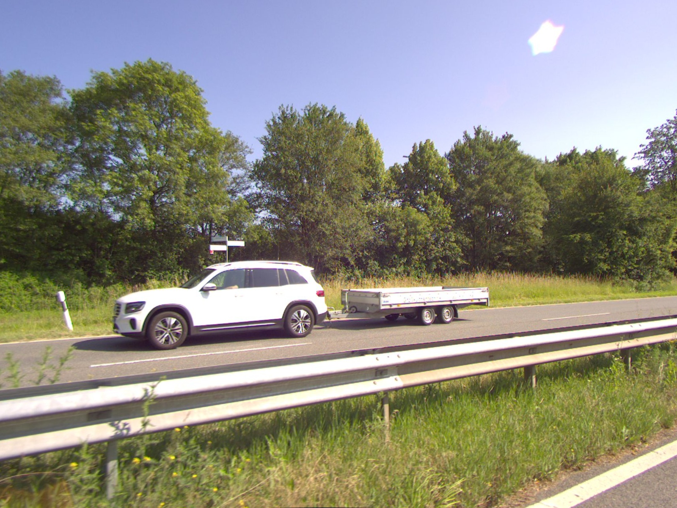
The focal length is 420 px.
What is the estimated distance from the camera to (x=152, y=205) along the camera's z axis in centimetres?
2359

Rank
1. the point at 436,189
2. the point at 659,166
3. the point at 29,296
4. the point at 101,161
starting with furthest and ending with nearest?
the point at 659,166 > the point at 436,189 > the point at 101,161 > the point at 29,296

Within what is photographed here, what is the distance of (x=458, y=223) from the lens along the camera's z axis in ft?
114

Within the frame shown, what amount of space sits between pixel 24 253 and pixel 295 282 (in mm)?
17462

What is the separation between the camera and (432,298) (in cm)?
1152

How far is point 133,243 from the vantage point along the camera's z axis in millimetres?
22284

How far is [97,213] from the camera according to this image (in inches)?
769

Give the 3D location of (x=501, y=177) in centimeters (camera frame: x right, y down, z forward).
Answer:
(1346, -610, 3488)

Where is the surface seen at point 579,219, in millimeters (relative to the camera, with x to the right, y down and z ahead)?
(17015, -2316, 30043)

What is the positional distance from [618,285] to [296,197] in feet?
69.5

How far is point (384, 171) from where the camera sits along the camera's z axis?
36.3 m

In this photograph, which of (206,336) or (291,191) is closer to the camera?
(206,336)

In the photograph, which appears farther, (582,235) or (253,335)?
(582,235)

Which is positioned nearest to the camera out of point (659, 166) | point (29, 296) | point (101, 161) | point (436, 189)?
point (29, 296)

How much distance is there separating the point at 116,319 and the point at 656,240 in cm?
3442

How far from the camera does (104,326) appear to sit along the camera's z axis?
10488 mm

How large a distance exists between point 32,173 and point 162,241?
657cm

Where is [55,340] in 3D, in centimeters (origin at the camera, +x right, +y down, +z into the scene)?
(-632, 185, 910)

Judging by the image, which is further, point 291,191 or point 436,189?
point 436,189

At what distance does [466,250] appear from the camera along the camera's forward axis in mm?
38583

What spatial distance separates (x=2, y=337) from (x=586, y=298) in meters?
23.3

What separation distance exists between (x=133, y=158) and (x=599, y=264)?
2826 cm

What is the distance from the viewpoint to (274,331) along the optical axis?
399 inches
